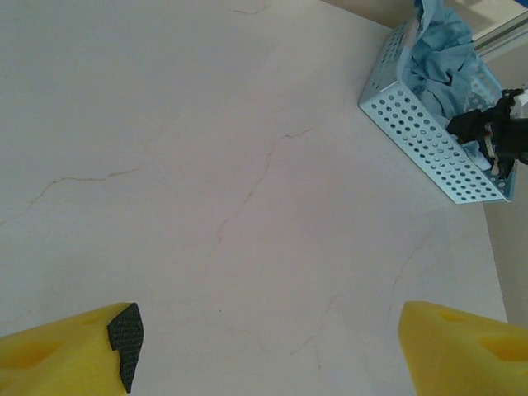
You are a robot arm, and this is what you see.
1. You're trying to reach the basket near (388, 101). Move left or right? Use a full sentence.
To center on the basket near (388, 101), the arm must translate right.
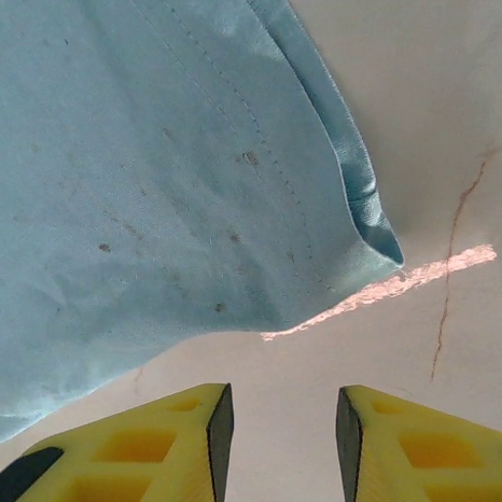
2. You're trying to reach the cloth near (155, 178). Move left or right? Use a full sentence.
To center on the cloth near (155, 178), the arm must translate left.
